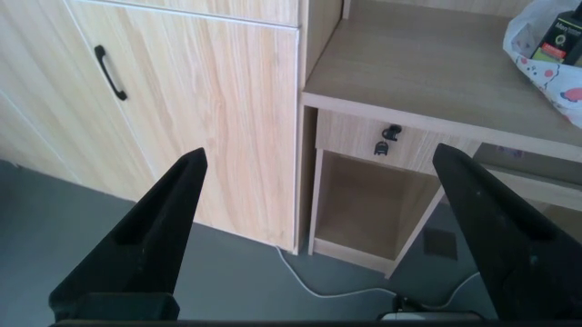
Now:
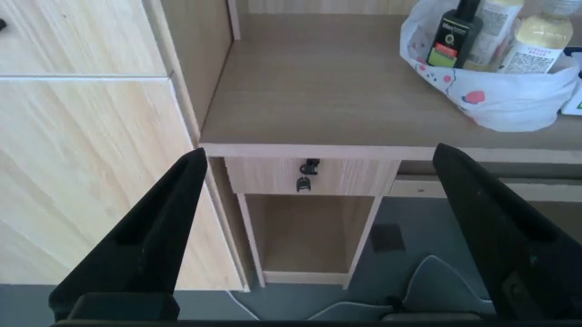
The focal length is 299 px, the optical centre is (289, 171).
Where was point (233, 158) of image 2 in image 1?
[326, 111]
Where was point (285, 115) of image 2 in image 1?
[380, 84]
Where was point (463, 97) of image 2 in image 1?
[562, 93]
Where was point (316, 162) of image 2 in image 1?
[399, 129]
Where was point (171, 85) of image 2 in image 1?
[297, 35]
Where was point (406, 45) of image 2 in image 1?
[511, 41]
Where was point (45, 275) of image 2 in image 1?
[139, 193]
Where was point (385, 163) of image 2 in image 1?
[464, 142]
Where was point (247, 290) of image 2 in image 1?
[296, 253]
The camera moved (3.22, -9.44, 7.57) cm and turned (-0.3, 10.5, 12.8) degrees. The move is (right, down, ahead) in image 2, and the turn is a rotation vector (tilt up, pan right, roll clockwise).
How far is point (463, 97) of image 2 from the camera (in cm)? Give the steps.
Same point in image 1: (562, 93)
Lens distortion: small
Corrected for the turn = (562, 93) rotated by (0.3, -10.5, -12.8) degrees = (456, 55)
Parallax in y = 55 - 97 = -42 px
Pixels from centre = 55 - 171 = -116 px
Depth = (focal length * move down - pixels from centre * move ahead) / parallax = (299 * (-9.44) - (-116) * 7.57) / (-42) = (-2822.56 - (-878.12)) / (-42) = -1944.44 / (-42) = 46.3 cm
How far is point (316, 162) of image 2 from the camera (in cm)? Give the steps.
Same point in image 1: (399, 129)
Lens distortion: small
Corrected for the turn = (399, 129) rotated by (0.3, -10.5, -12.8) degrees = (329, 113)
Parallax in y = 113 - 162 = -49 px
Pixels from centre = 113 - 171 = -58 px
Depth = (focal length * move down - pixels from centre * move ahead) / parallax = (299 * (-9.44) - (-58) * 7.57) / (-49) = (-2822.56 - (-439.06)) / (-49) = -2383.5 / (-49) = 48.6 cm
